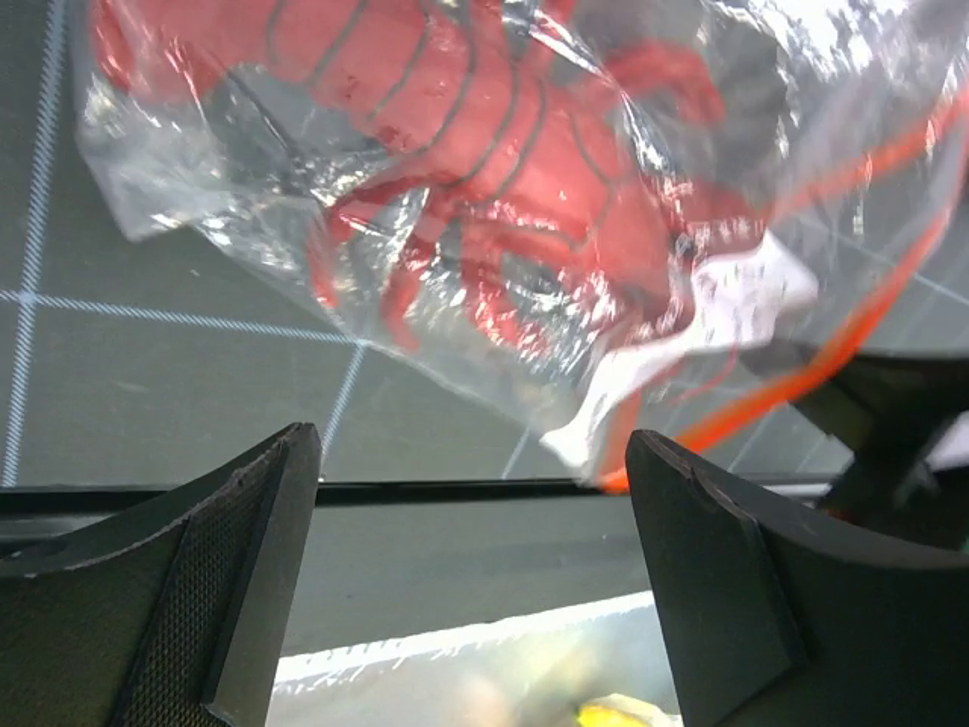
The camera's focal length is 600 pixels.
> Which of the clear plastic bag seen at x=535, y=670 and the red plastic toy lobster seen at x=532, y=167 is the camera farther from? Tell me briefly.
The clear plastic bag, by depth.
